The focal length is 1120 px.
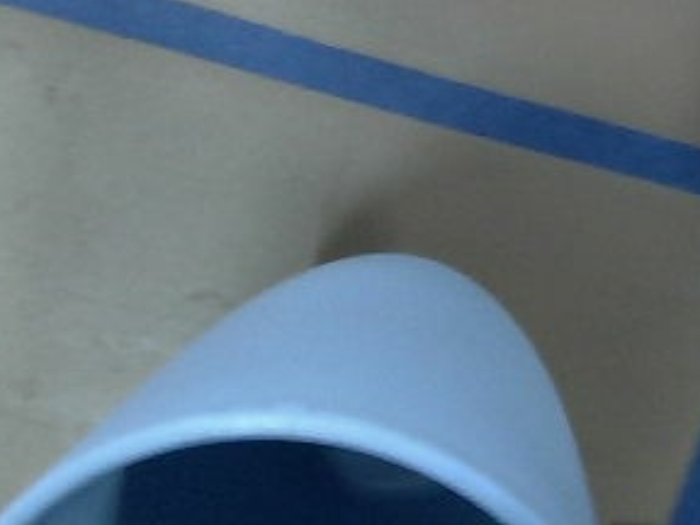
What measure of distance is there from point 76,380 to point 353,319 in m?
0.105

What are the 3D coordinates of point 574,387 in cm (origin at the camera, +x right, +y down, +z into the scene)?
(5.0, 2.8, 24.7)

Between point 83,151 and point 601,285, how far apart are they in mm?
112

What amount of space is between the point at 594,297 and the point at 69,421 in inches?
4.66

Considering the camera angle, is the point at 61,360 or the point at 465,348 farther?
the point at 61,360

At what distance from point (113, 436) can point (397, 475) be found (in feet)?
0.340

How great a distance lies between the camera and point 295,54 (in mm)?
232

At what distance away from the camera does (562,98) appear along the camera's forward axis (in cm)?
22.9

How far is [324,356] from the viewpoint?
0.515 ft

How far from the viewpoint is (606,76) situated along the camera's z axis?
0.226 meters

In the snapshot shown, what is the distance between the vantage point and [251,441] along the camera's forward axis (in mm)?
232

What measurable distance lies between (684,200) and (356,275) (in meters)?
0.076

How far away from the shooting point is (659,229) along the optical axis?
0.769 ft

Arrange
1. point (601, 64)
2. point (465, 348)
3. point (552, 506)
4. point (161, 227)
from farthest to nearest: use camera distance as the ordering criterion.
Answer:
point (161, 227), point (601, 64), point (465, 348), point (552, 506)

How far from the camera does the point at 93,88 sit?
0.239 meters

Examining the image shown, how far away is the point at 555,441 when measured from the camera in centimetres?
17.7

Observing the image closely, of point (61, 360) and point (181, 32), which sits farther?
point (61, 360)

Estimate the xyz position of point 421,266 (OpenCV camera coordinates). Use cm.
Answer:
(1.4, 0.1, 22.3)

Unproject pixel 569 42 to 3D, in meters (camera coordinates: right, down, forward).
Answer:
(0.045, -0.045, 0.225)

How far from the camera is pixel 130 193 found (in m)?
0.245

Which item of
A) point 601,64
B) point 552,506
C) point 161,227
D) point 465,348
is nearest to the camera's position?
point 552,506

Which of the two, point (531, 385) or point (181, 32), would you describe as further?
point (181, 32)

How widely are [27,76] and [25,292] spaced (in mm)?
47
